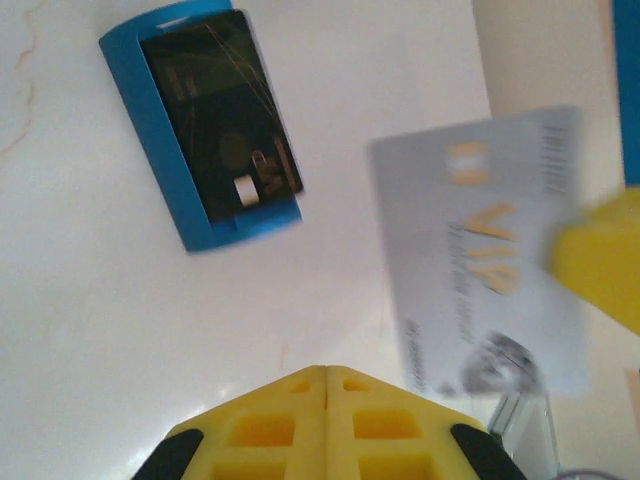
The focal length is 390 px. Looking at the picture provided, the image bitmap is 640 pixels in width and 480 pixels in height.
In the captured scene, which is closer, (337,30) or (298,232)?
(298,232)

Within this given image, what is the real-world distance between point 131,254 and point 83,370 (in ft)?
0.175

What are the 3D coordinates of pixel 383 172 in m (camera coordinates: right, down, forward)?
(0.018, -0.019, 0.110)

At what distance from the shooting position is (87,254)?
0.169 meters

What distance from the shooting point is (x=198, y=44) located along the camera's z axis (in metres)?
0.169

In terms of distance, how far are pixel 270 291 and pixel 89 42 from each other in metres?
0.155

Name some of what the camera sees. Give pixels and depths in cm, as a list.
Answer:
- blue credit card (205, 130): 17.7 cm

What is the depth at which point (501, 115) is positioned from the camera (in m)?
0.528

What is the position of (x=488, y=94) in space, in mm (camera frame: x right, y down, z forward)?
(227, -196, 527)

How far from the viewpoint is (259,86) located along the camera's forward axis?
0.179 m

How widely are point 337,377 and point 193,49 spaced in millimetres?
152

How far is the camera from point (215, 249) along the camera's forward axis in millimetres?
194

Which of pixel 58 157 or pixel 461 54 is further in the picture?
pixel 461 54

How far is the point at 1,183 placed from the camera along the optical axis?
149 millimetres

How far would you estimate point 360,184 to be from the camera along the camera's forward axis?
0.306 metres

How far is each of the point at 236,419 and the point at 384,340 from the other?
0.270m

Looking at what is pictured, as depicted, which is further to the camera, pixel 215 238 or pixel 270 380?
pixel 270 380

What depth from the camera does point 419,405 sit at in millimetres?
70
